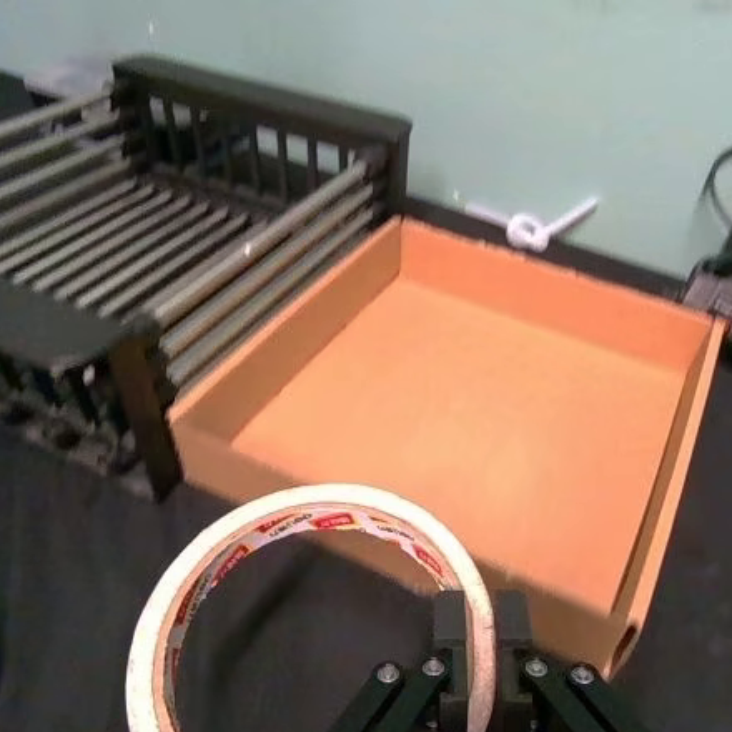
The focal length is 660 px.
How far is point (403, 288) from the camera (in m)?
0.413
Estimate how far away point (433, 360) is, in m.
0.364
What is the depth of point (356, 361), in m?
0.357
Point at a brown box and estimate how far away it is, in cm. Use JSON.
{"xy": [521, 395], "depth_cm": 34.9}
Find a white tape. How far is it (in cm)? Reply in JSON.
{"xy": [331, 508], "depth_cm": 18.9}
